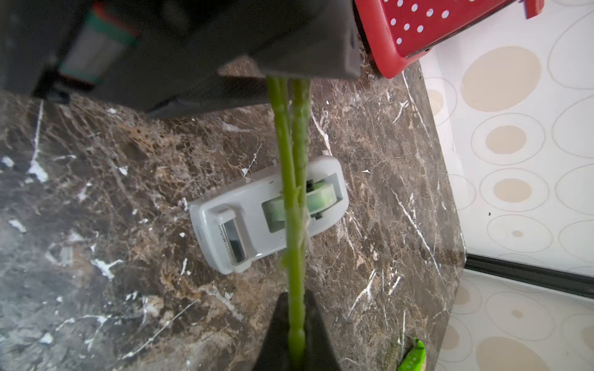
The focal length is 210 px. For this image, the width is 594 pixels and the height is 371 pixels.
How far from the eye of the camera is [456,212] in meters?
0.502

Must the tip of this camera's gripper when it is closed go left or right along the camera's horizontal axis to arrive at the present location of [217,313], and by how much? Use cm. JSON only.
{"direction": "left", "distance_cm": 6.1}

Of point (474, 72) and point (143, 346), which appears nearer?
point (143, 346)

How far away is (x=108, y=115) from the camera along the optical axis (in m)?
0.124

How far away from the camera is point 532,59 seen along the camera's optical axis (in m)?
0.341

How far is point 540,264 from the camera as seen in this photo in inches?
18.84

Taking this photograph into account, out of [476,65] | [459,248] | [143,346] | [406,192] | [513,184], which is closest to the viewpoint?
[143,346]

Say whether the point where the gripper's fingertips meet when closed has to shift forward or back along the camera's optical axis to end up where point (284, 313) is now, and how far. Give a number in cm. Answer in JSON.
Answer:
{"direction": "back", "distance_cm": 1.8}

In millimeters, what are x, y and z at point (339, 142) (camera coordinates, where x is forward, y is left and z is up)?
(250, -52, 47)

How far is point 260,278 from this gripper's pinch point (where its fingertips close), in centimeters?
9.5

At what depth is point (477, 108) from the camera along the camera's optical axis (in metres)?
0.416

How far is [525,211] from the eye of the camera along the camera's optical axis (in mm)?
448

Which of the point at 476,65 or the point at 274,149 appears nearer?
the point at 274,149

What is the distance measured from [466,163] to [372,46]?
1.244ft

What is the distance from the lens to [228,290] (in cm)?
16.4

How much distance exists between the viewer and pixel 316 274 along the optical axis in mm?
221

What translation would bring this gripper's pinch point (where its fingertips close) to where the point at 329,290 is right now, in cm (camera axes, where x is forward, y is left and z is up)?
(13.7, -3.7, -6.0)

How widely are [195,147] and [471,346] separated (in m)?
0.644

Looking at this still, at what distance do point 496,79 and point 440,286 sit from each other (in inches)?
15.05

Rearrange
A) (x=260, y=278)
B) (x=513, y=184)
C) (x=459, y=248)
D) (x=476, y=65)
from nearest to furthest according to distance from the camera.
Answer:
(x=260, y=278) < (x=476, y=65) < (x=513, y=184) < (x=459, y=248)

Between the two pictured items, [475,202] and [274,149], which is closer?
[274,149]

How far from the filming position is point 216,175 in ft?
0.526

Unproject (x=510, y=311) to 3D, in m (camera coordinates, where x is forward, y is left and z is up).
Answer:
(0.464, -0.482, -0.266)

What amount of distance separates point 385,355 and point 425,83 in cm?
48.0

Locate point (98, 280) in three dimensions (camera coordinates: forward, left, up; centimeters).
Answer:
(11.9, 11.3, -5.1)

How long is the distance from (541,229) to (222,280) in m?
0.651

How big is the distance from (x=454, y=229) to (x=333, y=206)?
0.474m
